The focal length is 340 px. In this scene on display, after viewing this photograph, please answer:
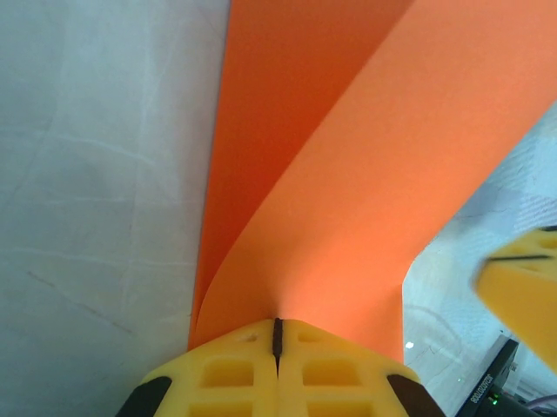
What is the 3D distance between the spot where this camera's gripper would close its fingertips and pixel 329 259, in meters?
0.026

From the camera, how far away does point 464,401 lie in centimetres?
33.5

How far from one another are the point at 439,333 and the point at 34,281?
21.0 centimetres

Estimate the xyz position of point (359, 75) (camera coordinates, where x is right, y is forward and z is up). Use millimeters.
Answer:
(19, 75, 30)

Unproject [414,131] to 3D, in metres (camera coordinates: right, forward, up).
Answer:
(0.040, 0.098, 0.022)

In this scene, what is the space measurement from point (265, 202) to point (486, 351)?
0.364 m

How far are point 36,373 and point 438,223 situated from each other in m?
0.134

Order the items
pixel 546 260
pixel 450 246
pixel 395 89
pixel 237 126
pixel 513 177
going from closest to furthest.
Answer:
pixel 237 126, pixel 395 89, pixel 546 260, pixel 450 246, pixel 513 177

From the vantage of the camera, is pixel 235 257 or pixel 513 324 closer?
pixel 235 257

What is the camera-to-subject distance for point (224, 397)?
0.058m

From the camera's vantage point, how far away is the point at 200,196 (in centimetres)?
6.4

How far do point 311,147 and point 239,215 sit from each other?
0.070 feet

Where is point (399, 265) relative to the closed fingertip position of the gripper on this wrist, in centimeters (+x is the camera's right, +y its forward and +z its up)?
(4.6, 3.4, 1.4)

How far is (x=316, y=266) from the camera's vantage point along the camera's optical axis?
0.092m

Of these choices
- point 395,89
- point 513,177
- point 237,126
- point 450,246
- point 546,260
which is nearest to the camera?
point 237,126

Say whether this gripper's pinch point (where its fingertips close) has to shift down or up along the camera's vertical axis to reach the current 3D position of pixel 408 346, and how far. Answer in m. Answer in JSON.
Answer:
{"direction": "down", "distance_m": 0.033}

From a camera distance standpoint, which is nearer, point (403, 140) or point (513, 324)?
point (403, 140)

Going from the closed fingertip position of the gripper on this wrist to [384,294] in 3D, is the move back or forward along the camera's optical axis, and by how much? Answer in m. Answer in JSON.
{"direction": "forward", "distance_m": 0.033}

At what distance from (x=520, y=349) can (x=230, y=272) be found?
1.612 feet

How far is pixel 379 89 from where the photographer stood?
0.265ft

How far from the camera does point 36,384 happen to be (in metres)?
0.055

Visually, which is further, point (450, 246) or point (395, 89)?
point (450, 246)

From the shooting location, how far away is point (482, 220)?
0.186 metres

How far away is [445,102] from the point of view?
10.2 cm

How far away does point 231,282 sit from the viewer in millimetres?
74

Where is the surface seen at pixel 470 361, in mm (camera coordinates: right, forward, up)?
(169, 290, -131)
